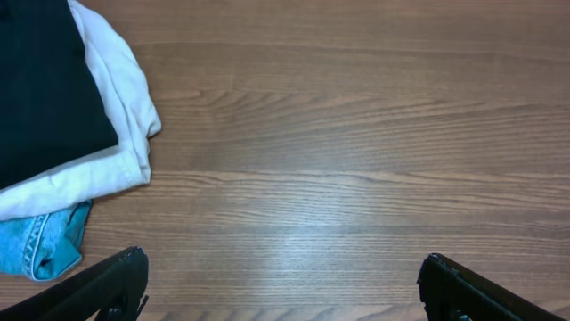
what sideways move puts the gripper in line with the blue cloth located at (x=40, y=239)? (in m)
From here, 0.250 m to the left.
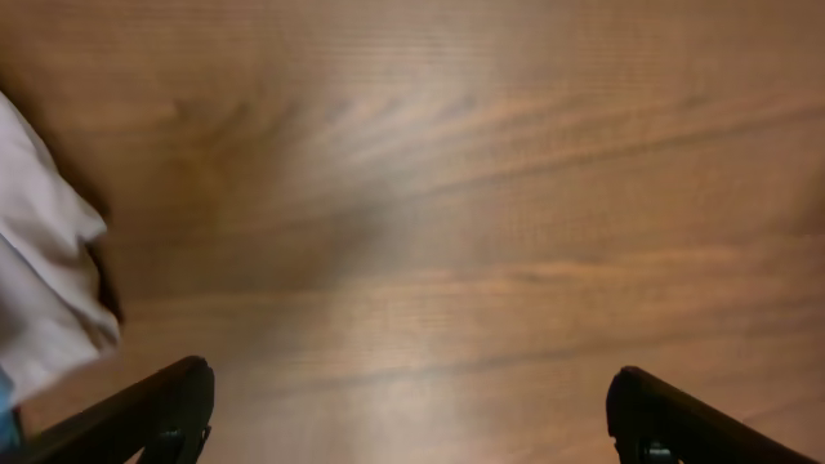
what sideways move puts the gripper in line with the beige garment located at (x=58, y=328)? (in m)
From here, 0.188 m to the left.
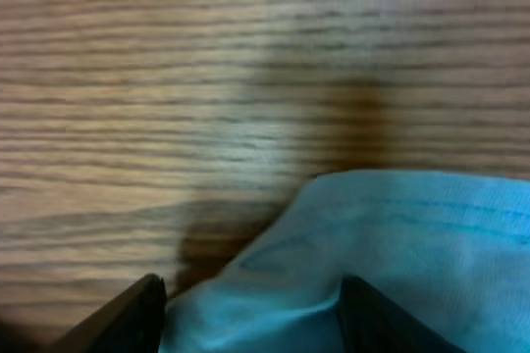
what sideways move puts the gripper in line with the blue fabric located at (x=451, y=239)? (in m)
From here, 0.054 m to the right.
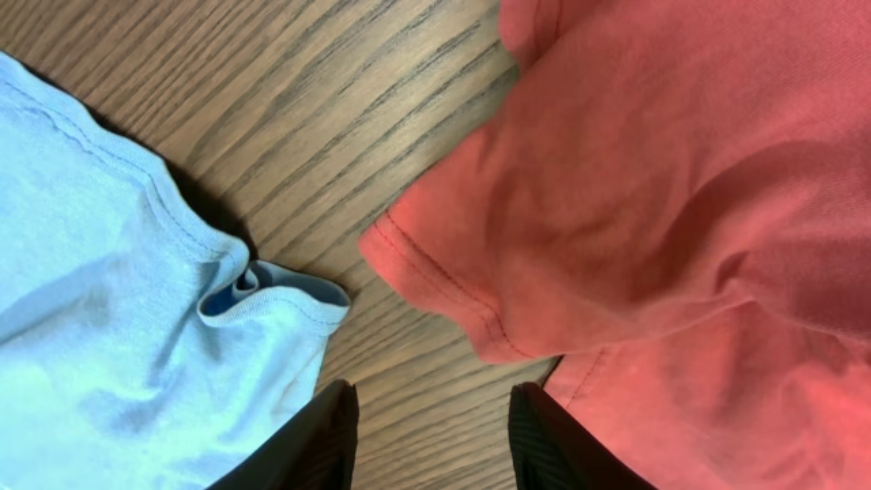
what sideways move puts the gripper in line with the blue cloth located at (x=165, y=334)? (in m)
From here, 0.115 m to the left.
